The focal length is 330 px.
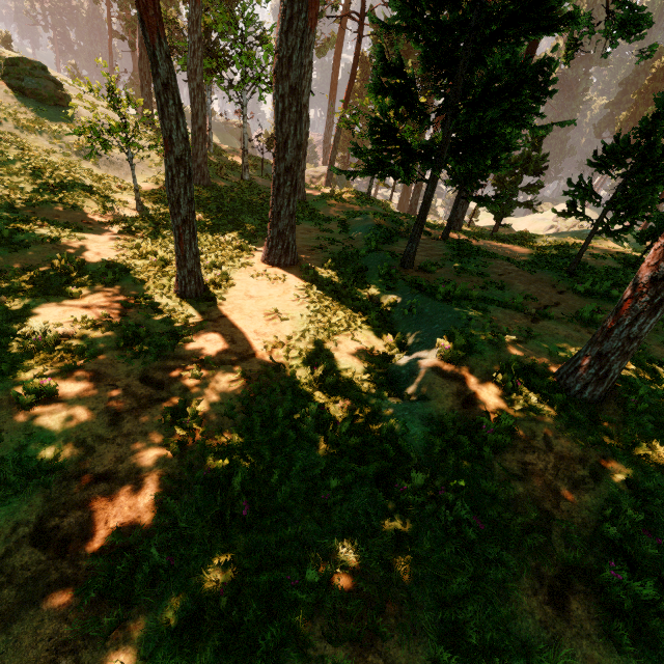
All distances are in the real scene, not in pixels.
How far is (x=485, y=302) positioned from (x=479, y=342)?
2975 mm

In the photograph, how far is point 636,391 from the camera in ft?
20.4

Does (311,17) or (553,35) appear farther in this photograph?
(311,17)

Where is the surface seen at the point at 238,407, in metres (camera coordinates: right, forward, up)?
(-1.74, 6.17, -1.40)

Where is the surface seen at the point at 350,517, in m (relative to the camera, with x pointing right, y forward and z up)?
(0.26, 4.78, -2.66)

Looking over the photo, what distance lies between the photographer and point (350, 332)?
899 cm

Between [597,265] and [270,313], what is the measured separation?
1685 cm

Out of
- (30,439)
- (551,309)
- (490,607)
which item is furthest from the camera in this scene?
(551,309)

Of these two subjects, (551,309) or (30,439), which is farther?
(551,309)

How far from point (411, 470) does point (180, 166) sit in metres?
8.18

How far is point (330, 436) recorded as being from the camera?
5727 mm

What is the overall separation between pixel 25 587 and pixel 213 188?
22.7 m

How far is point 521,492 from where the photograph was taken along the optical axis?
4988 mm

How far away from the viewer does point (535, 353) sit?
740cm

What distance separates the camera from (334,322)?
921 cm

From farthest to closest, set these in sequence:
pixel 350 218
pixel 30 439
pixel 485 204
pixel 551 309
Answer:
pixel 350 218, pixel 485 204, pixel 551 309, pixel 30 439

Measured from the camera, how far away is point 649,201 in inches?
424

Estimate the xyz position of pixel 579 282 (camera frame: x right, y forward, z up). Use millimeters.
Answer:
(9491, 12734, 1890)

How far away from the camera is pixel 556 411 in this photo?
6.12m

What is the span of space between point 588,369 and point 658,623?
3.56 m

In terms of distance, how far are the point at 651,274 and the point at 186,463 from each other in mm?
7678

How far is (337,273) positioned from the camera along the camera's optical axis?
12.4 meters
